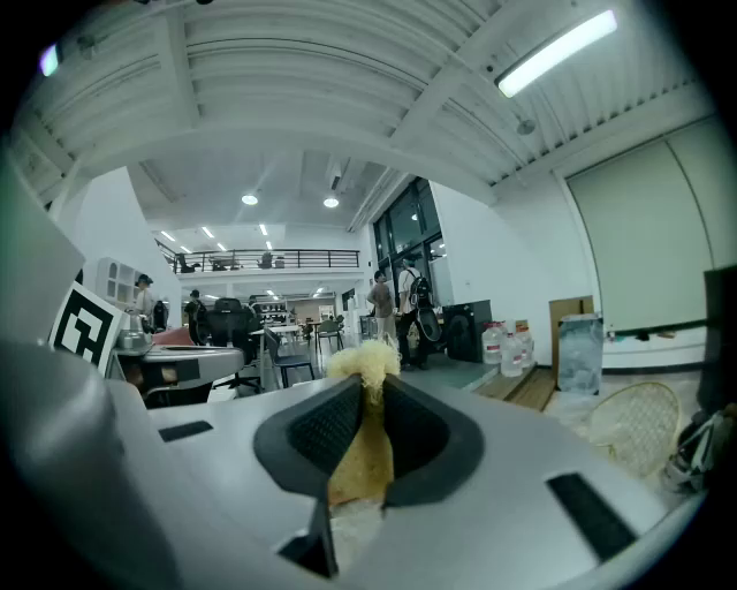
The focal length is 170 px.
Operator: Determine whether the surface at column 260, row 206 is located at a distance greater than 2.3 metres from the camera. Reply YES or NO.
Robot: YES.
Operator: How far off is the surface at column 241, row 297 from whoever took this picture in m?
Robot: 5.11 metres.
Operator: Report the point-to-point distance between the surface at column 438, row 160 and the surface at column 313, row 309. (Unit: m)
Robot: 5.62 metres.
Operator: Please determine how far apart the surface at column 272, row 296 and the surface at column 412, row 251 are. (Unit: m)
Robot: 4.89 metres.
Operator: Estimate the camera's range to the surface at column 412, row 251. (Unit: m)
Robot: 4.44 metres.
Operator: How far does the surface at column 326, row 193 lie from the point of view of this shot in m?
Robot: 4.83 metres.
Operator: What's the extra depth of the surface at column 313, row 309 beyond the surface at column 438, row 160 in m?
Robot: 4.39 metres.
Operator: Is the surface at column 272, row 296 in excess of 10 metres from the lens? Reply YES or NO.
Robot: NO.
